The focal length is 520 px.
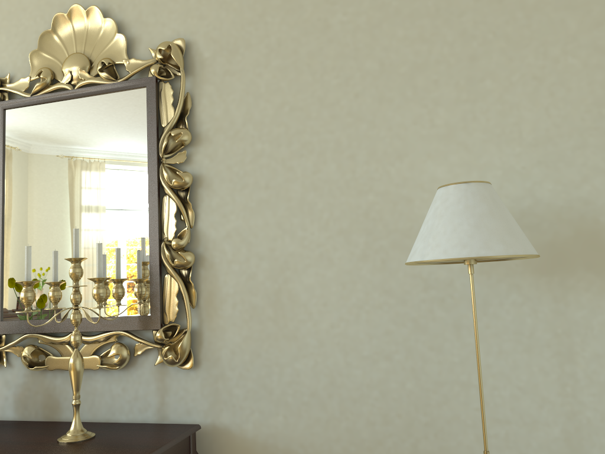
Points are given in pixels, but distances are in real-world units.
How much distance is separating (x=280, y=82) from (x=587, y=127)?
1136mm

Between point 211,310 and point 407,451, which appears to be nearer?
point 407,451

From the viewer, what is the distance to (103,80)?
2266mm

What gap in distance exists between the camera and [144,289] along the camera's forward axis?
212 cm

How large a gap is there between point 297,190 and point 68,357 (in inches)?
46.7

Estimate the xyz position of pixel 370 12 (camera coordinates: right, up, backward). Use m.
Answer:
(0.26, 0.83, -2.04)

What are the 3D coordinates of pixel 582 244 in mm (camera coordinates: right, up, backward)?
(946, -59, -1768)

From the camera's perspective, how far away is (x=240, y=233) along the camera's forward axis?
2087 mm

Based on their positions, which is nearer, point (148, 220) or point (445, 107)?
point (445, 107)

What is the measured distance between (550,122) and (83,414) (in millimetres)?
2154

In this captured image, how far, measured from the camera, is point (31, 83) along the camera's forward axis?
2.42 metres

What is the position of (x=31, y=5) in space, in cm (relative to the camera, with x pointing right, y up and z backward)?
(-128, 104, -247)

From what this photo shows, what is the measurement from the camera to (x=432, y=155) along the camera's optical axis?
1923 mm

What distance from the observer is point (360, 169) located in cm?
199

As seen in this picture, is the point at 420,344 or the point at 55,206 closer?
the point at 420,344

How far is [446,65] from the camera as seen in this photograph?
1.94 metres

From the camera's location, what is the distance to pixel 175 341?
6.88 ft

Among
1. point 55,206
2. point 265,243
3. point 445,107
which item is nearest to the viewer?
point 445,107

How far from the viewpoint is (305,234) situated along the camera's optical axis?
79.5 inches

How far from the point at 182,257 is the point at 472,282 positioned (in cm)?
115

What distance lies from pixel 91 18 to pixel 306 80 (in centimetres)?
106

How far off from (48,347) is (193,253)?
30.9 inches

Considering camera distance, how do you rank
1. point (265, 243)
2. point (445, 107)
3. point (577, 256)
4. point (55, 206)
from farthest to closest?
point (55, 206)
point (265, 243)
point (445, 107)
point (577, 256)
